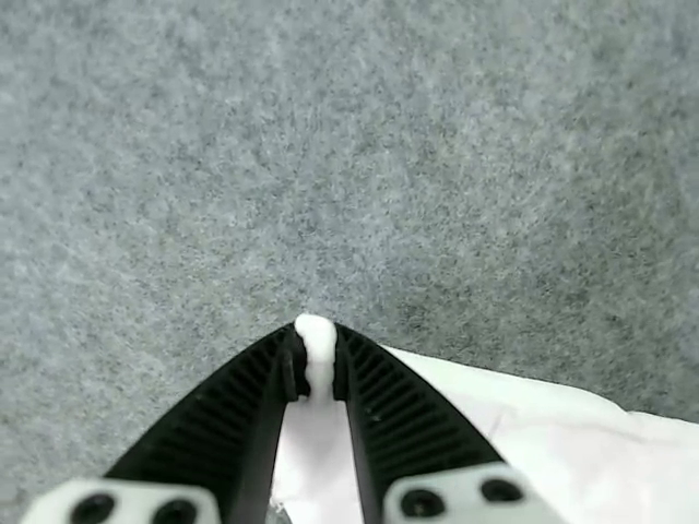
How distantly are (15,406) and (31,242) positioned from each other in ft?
0.211

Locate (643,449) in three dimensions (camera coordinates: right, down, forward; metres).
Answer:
(0.101, 0.063, 0.163)

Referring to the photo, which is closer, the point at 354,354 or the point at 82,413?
the point at 354,354

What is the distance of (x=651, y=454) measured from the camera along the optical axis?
0.164 m

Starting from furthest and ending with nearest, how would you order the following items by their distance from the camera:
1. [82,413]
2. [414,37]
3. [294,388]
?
[82,413] → [414,37] → [294,388]

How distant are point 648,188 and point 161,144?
15.3 centimetres

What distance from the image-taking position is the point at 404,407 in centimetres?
9.7

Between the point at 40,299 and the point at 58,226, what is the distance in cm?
2.8

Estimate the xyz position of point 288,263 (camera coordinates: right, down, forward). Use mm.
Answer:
(-16, 2, 165)

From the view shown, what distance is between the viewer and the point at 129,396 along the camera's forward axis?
0.593ft

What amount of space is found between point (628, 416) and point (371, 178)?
11.6 centimetres

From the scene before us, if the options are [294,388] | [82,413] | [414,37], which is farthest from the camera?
[82,413]

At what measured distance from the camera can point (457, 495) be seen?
0.072m

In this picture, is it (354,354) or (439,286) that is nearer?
(354,354)

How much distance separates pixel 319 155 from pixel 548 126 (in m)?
0.070

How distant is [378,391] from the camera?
0.103m

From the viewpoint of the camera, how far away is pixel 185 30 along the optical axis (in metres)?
0.147

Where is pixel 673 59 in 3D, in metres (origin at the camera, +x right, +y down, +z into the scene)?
(0.100, -0.059, 0.147)

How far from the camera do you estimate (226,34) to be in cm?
14.8

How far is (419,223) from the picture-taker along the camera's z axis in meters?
0.160

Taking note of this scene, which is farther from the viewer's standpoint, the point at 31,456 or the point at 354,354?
the point at 31,456

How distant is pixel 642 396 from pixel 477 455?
0.412 feet

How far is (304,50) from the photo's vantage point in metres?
0.148
